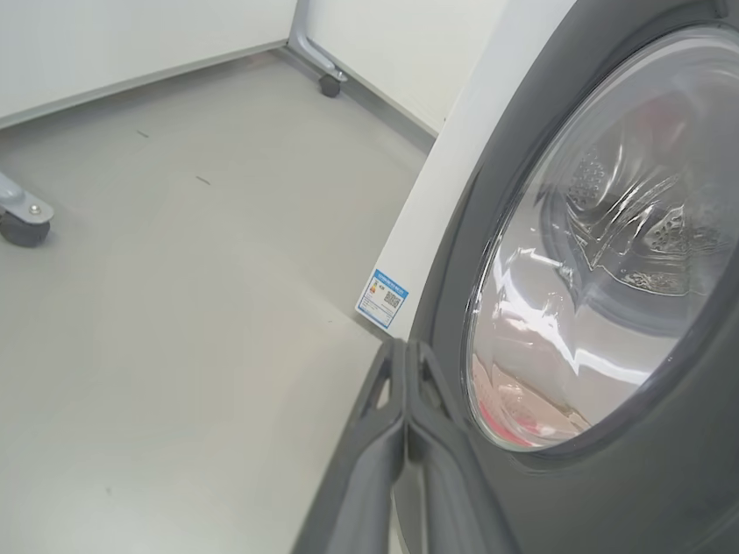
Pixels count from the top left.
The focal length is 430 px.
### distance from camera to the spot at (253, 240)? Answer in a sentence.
The spot at (253, 240) appears at a camera distance of 71.5cm.

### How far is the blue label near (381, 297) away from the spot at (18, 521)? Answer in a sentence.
The spot at (18, 521) lies at a distance from the blue label near (381, 297) of about 49.1cm.

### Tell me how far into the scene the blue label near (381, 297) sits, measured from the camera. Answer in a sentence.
The camera sees the blue label near (381, 297) at a depth of 68.9cm.

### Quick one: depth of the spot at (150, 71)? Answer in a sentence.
The image puts the spot at (150, 71) at a depth of 86.1cm.

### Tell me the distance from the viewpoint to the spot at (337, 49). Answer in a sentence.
The estimated depth of the spot at (337, 49) from the camera is 114.1cm.

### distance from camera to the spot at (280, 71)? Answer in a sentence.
The distance between the lens and the spot at (280, 71) is 110.6cm.

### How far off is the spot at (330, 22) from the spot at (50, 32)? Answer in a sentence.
The actual distance between the spot at (50, 32) and the spot at (330, 22) is close to 63.2cm.

